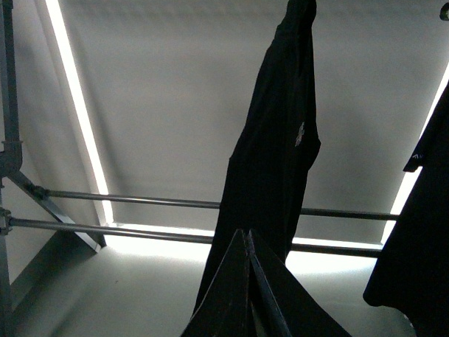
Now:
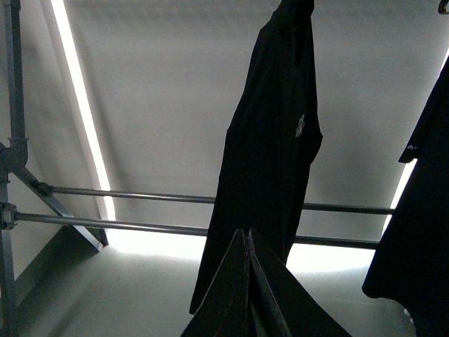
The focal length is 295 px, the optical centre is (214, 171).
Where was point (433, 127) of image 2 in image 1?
[440, 134]
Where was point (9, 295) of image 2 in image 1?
[5, 300]
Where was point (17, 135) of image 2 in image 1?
[11, 138]
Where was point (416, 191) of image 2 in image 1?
[420, 199]
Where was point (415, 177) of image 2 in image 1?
[420, 185]
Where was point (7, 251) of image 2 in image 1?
[2, 257]
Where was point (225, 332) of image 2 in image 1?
on the gripper
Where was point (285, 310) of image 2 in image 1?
on the gripper
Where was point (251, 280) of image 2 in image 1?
on the gripper
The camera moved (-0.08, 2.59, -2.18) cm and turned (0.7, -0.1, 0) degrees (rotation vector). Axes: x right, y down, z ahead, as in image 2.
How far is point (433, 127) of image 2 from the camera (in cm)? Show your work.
Match in image 1: (440, 134)
Lens distortion: small
With the camera's turn undone = (440, 134) rotated by (-0.7, 0.1, 0) degrees = (440, 138)
Parallax in y = 138 − 127 = 11 px
Pixels from centre = 138 − 171 = -33 px
Depth = (focal length × move down − pixels from centre × move ahead) ÷ parallax = (295 × 2.59 − (-33) × (-2.18)) ÷ 11 = (764.05 − 71.94) ÷ 11 = 692.11 ÷ 11 = 62.9 cm
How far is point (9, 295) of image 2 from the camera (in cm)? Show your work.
Match in image 1: (5, 300)
Lens distortion: small
With the camera's turn undone = (5, 300) rotated by (-0.7, 0.1, 0) degrees = (5, 304)
Parallax in y = 304 − 295 = 9 px, too small to triangulate
Depth ≈ 103.1 cm
